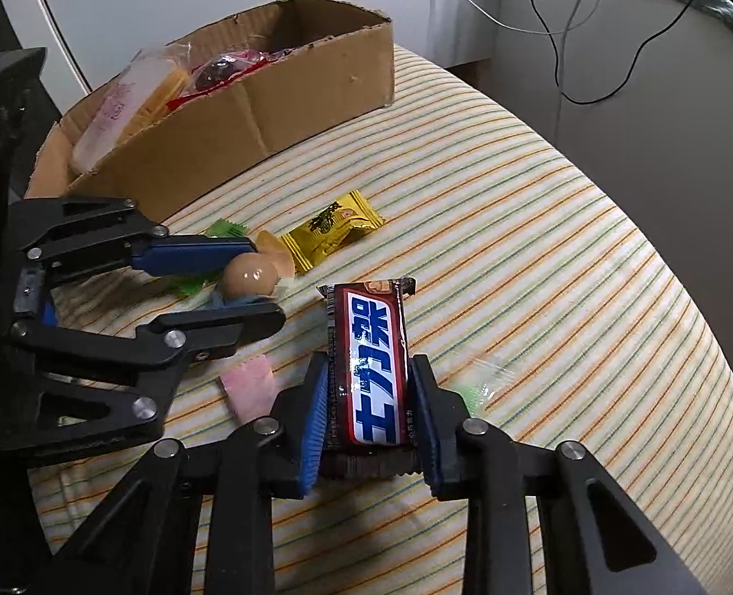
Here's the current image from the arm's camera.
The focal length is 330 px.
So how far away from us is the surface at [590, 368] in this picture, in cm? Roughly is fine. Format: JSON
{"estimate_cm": 12}
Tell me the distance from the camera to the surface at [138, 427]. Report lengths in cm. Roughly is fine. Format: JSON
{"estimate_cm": 7}
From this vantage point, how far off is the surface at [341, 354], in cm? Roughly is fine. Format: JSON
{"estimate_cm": 11}
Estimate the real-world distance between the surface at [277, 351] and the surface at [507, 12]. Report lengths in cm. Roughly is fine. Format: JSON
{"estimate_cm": 62}
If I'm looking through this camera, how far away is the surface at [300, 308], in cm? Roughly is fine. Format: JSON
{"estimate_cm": 14}
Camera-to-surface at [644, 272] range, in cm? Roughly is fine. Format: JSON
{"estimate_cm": 13}
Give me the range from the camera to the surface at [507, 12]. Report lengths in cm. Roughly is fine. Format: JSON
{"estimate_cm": 36}
